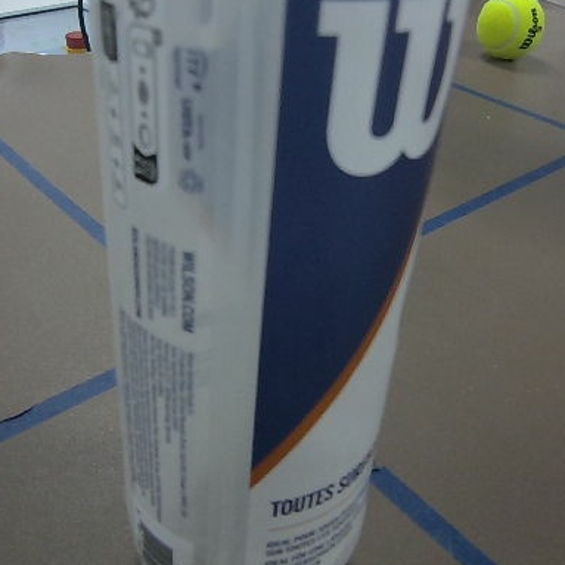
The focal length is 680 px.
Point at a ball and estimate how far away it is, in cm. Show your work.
Pixel: (511, 21)
Opposite edges: (477, 25), (545, 25)
Size in pixels = 545 - 477 = 68 px
Physical size: about 6.6 cm
Depth = focal length * physical size / size in pixels = 680 * 6.6 / 68 = 66.0 cm
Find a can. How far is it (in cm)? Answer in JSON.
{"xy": [278, 25], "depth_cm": 10.6}
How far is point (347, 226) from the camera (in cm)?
12.9
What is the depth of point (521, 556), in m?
0.240
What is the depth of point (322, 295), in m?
0.136
